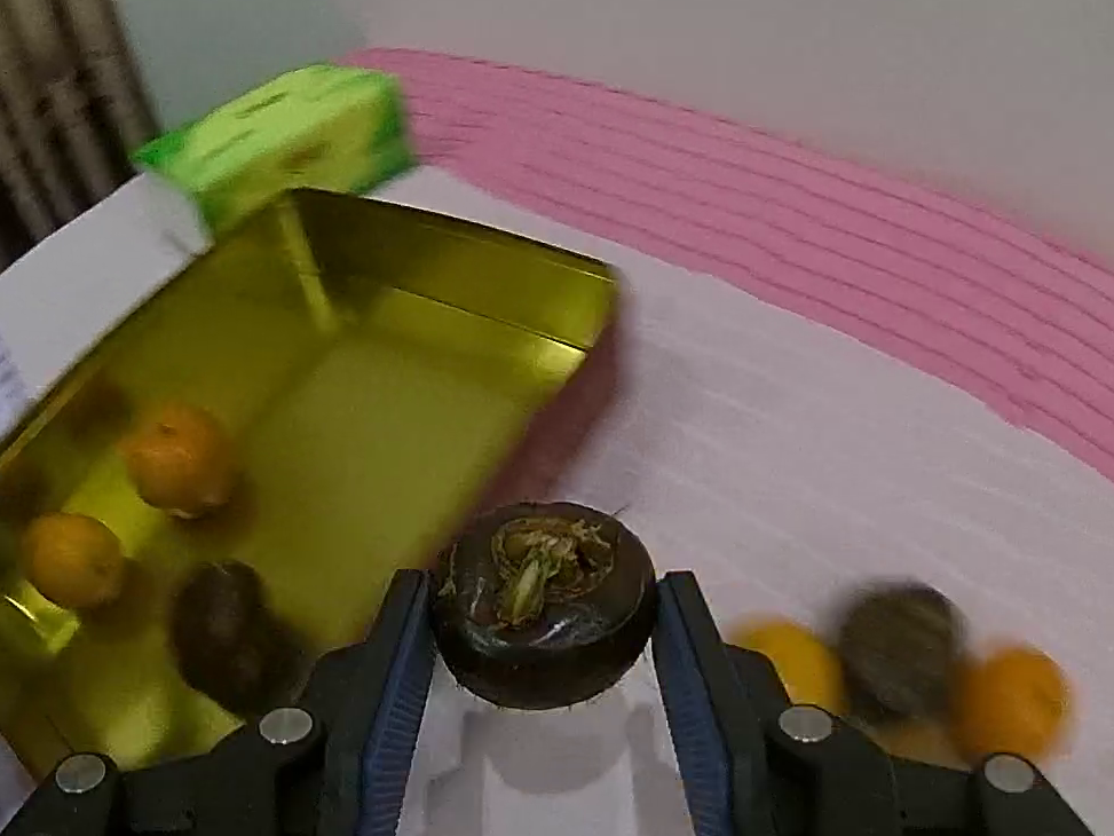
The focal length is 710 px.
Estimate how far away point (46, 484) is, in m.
0.234
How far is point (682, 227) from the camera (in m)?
0.333
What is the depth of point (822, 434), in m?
0.243
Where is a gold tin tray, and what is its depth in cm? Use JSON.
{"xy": [378, 355], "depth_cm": 28.7}
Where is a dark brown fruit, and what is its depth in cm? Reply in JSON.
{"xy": [544, 593], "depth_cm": 10.6}
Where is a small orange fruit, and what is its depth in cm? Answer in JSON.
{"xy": [73, 562], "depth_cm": 19.9}
